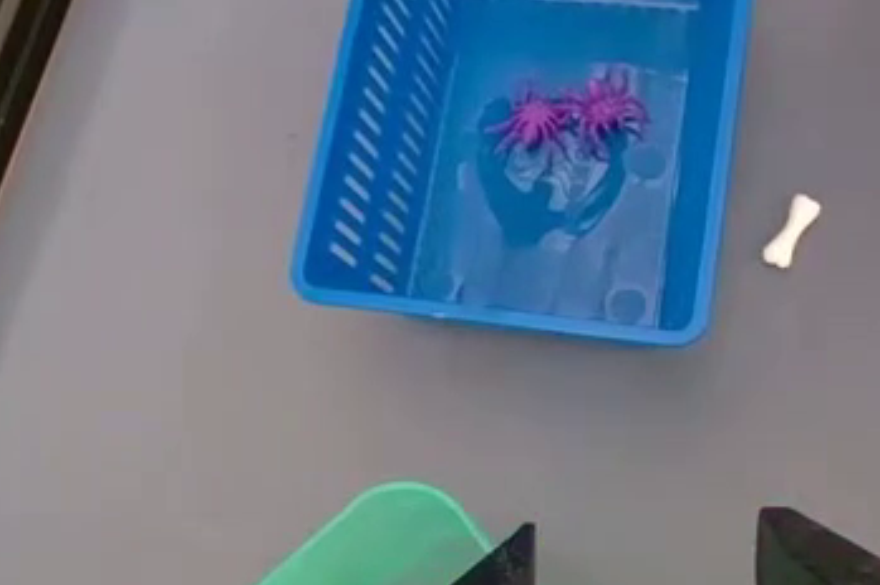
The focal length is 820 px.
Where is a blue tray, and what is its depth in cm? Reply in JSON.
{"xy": [369, 187], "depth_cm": 24.6}
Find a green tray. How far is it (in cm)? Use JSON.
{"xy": [369, 576], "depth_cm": 25.4}
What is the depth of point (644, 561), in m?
0.252
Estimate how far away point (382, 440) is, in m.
0.268
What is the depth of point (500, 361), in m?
0.268
